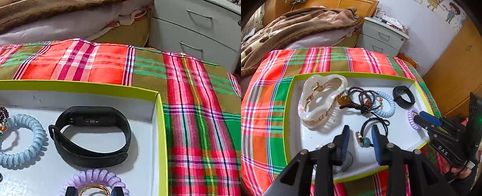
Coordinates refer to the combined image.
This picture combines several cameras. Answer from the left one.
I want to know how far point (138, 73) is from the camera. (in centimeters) Roughly 24.3 centimeters
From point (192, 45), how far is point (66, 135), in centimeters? Roughly 71.6 centimeters
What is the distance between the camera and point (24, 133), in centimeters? Roughly 16.3 centimeters
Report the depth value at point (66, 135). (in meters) Roughly 0.165 meters
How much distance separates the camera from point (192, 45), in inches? Roughly 29.2 inches
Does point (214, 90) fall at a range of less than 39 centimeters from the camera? Yes
